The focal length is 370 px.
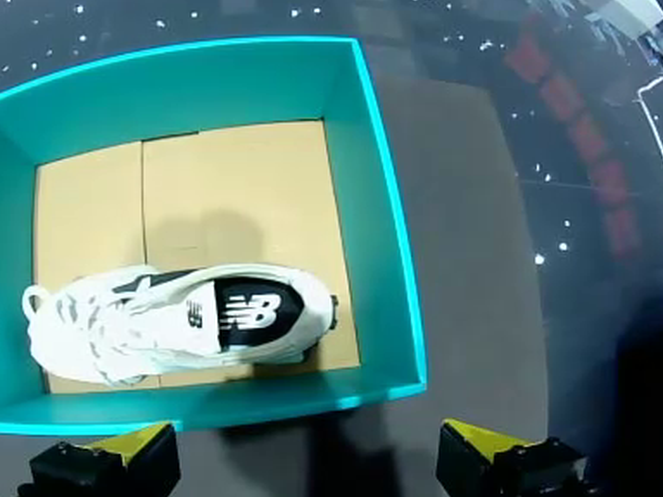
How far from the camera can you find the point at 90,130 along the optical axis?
0.317 metres

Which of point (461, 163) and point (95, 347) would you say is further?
point (461, 163)

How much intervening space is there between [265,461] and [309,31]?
1.819 ft

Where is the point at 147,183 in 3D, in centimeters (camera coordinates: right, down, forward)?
(-19.7, -7.6, 36.0)

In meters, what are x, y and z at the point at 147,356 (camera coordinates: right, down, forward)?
(-0.143, 0.081, 0.250)

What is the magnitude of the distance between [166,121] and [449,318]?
1.276 ft

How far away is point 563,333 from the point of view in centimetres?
45.9

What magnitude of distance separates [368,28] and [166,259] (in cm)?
44.2

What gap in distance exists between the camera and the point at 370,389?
9.71 inches

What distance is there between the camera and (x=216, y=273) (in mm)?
265

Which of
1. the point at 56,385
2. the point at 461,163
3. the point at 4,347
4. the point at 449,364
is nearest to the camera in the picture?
the point at 4,347

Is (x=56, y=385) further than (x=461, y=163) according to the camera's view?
No

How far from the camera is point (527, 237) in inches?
18.58

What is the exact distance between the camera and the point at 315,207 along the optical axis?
396 mm

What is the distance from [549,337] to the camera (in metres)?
0.451

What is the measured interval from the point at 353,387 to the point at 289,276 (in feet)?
0.319

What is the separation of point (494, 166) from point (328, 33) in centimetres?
30.3

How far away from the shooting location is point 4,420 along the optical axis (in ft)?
0.564

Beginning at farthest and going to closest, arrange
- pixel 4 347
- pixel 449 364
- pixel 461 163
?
pixel 461 163 > pixel 449 364 > pixel 4 347

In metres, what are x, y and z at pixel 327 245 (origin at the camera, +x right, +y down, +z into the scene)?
(-0.005, -0.003, 0.390)

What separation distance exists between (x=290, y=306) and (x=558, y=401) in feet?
1.414

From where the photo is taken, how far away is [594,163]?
563mm
